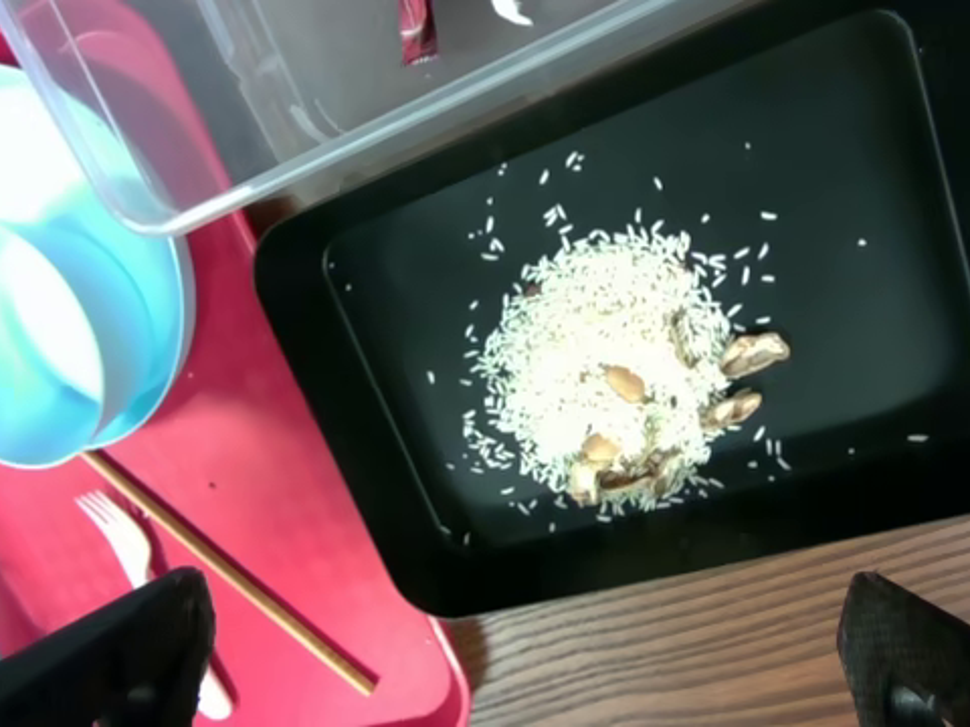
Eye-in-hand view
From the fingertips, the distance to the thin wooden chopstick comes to 34.7 cm.
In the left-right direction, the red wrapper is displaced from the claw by 4.3 cm left.
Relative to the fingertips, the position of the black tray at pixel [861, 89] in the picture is higher.
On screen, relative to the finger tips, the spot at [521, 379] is higher.
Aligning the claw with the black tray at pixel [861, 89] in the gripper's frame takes 12.0 cm right and 6.3 cm up.
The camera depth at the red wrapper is 25.5 cm.
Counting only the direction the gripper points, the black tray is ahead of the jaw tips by 18.3 cm.
